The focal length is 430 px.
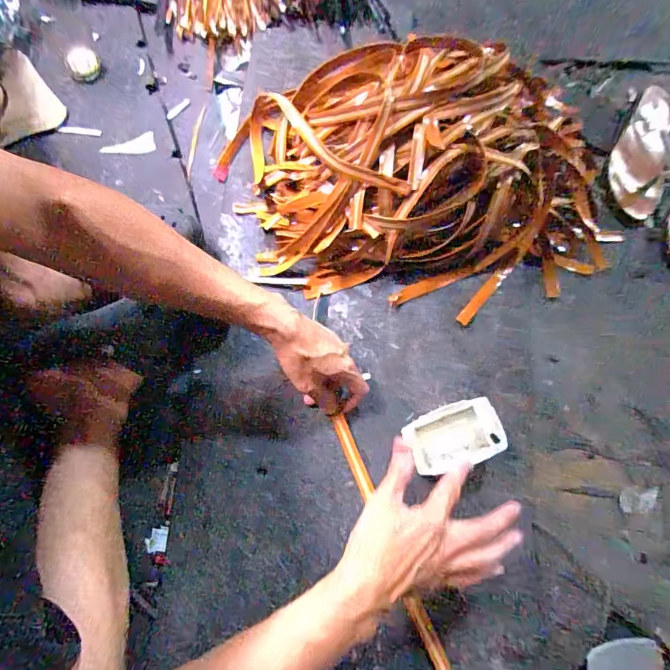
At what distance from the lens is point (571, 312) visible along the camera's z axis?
0.636 m

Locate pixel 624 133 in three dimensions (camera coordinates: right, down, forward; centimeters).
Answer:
(44.6, -31.2, 70.5)

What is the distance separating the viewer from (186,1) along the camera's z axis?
716mm

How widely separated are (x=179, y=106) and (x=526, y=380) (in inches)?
25.69

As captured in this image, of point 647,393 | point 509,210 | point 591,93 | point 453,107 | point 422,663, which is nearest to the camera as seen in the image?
point 422,663

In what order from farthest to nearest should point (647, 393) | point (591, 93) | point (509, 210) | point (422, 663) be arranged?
point (591, 93) > point (647, 393) > point (509, 210) > point (422, 663)

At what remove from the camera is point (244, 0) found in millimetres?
720

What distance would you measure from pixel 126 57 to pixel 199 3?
0.567ft

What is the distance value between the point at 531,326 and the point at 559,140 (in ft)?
0.879

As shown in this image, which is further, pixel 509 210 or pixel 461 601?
pixel 509 210

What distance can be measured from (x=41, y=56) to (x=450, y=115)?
0.606 metres

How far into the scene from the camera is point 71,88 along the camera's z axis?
24.77 inches

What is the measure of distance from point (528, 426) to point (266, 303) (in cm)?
36.5

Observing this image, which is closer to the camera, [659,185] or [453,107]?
[453,107]

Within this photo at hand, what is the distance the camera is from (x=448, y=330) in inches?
22.75

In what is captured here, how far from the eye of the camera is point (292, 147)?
0.611 m

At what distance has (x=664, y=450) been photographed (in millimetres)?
609

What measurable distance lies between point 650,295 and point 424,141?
433 millimetres

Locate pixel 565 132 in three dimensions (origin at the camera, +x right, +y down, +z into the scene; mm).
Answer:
(329, -290, 649)

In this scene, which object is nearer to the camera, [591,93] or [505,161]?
[505,161]

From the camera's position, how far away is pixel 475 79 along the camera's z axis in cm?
56.0

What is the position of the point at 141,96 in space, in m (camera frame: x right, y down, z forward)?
(-0.304, -0.373, 0.660)

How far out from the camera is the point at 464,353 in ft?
1.870
